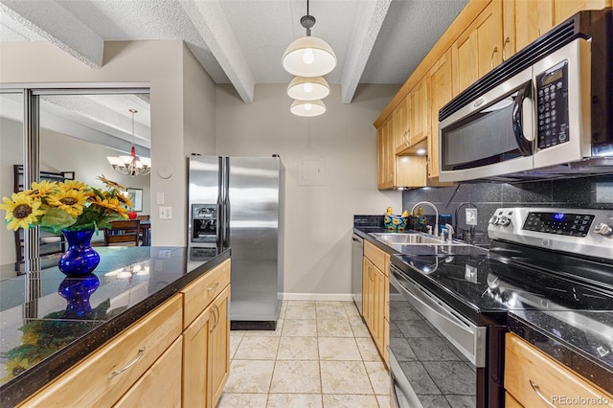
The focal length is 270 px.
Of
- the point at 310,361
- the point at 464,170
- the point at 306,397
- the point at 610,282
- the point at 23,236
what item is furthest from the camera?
the point at 23,236

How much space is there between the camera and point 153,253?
5.03ft

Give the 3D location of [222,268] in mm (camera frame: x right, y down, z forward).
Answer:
(-495, 382, 1590)

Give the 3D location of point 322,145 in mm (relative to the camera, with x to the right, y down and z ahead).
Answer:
(205, -764, 3490)

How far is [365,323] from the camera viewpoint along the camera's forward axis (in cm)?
274

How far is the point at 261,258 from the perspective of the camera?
8.79 ft

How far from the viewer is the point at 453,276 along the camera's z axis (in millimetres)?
1125

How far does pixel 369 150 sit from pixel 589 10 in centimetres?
267

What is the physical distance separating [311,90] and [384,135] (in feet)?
4.73

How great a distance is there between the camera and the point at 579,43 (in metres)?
0.79

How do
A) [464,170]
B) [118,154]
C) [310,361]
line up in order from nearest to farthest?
[464,170]
[310,361]
[118,154]

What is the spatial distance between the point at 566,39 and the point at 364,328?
2544mm

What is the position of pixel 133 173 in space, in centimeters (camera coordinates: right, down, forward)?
(-262, -46, 407)

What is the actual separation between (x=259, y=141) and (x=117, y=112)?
7.85 feet

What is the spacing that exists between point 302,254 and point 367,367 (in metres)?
1.63

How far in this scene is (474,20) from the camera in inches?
58.2

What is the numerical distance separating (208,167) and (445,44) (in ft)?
7.10

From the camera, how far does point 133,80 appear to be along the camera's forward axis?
254cm

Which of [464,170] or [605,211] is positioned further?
[464,170]

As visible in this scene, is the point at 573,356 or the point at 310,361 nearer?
the point at 573,356

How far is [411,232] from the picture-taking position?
2.93 metres

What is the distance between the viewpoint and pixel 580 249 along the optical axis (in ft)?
3.35

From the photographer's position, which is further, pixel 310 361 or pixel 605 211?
pixel 310 361
